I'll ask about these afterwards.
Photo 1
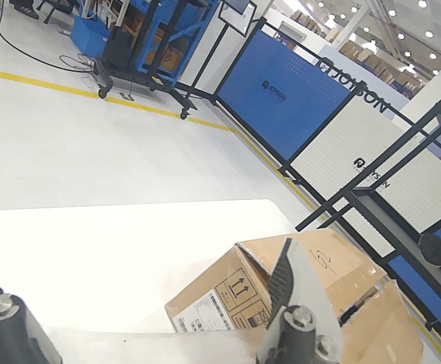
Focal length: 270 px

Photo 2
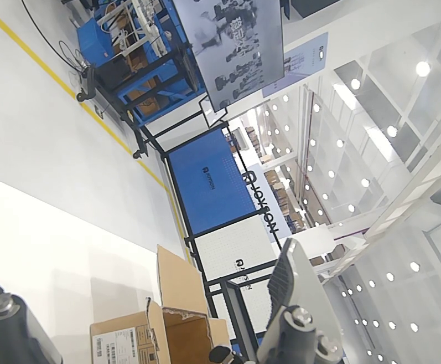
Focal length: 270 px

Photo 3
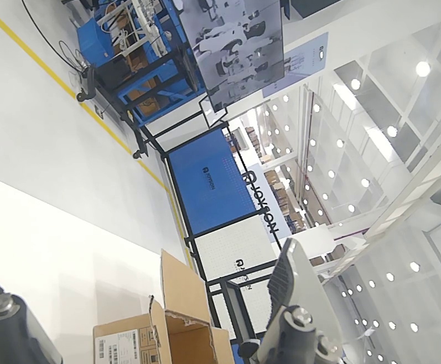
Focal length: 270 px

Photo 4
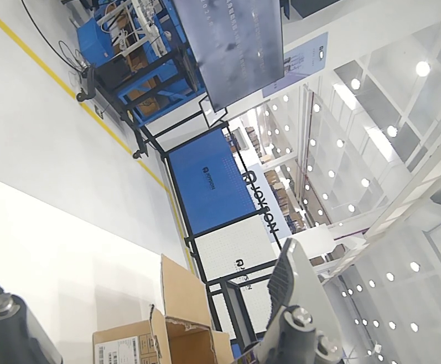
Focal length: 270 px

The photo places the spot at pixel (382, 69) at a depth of 4.90 meters.
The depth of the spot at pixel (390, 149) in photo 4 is 5.22 meters.
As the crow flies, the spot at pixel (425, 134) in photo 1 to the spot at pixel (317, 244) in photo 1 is 3.01 meters.
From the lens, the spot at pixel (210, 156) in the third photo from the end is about 4.19 meters away.
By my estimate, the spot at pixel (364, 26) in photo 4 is 3.86 meters from the camera.
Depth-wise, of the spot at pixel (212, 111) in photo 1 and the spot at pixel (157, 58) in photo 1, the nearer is the spot at pixel (157, 58) in photo 1.
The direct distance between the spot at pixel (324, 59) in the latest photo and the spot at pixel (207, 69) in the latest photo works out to 1.99 meters.
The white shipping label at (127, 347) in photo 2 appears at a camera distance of 0.40 meters.
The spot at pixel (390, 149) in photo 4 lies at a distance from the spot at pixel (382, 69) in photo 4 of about 1.29 meters.
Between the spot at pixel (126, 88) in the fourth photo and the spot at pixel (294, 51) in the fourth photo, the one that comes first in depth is the spot at pixel (126, 88) in the fourth photo.
